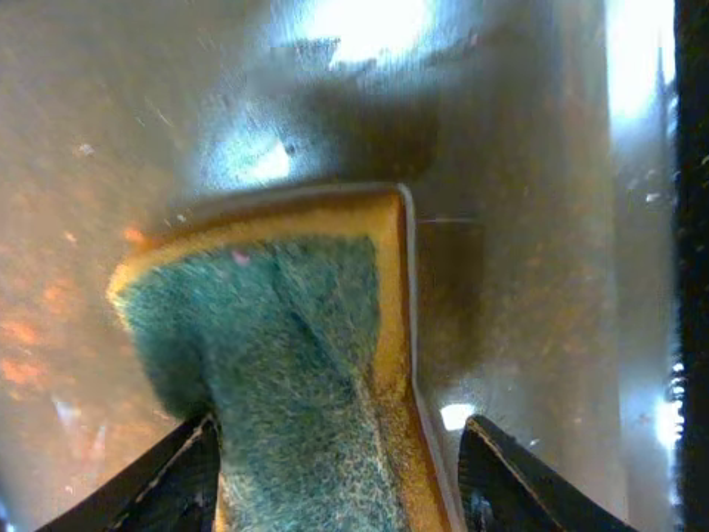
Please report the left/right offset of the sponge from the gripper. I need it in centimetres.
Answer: left by 1.4 cm
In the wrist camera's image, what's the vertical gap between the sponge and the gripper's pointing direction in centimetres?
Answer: up by 2.7 cm
